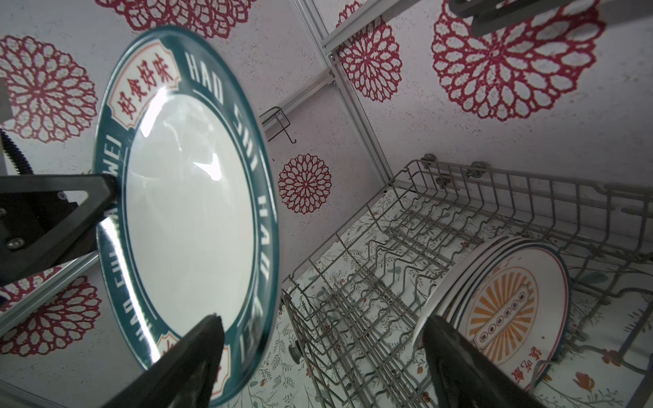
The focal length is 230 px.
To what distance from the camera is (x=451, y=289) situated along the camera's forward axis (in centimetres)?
23.0

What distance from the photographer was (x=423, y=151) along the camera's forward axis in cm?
58.2

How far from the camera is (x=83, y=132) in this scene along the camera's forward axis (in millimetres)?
452

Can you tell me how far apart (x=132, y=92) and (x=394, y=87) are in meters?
0.514

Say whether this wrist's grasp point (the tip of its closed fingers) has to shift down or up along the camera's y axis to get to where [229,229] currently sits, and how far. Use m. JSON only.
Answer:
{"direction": "up", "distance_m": 0.037}

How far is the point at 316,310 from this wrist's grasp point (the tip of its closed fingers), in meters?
0.458

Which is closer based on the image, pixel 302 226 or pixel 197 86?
pixel 197 86

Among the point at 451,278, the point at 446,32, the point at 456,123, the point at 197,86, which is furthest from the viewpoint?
the point at 456,123

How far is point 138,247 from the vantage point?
0.156 metres

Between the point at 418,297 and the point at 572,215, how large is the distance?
271 millimetres

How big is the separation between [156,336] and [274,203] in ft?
0.446

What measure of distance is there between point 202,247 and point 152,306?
70 mm

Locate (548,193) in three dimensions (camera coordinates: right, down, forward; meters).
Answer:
(0.374, -0.008, 0.380)

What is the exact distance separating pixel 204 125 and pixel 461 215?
20.93 inches

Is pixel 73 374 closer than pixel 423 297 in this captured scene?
No

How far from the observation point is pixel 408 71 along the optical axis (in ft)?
1.538

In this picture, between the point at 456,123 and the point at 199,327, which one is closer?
the point at 199,327

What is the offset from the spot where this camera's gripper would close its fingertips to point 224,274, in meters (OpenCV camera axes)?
(-0.047, -0.016, 0.016)

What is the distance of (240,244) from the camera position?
0.102 metres

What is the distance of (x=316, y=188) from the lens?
704 millimetres

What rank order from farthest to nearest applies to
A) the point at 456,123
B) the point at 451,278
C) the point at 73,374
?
1. the point at 73,374
2. the point at 456,123
3. the point at 451,278

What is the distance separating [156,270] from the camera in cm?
14.6

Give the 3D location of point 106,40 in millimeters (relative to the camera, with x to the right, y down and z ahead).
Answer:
(-421, -286, 440)

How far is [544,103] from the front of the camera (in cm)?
32.4

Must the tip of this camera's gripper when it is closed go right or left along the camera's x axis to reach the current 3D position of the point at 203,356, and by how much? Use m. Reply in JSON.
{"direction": "left", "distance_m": 0.042}

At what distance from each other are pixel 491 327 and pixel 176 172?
324mm

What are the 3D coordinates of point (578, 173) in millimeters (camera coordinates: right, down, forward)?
(385, -36, 346)
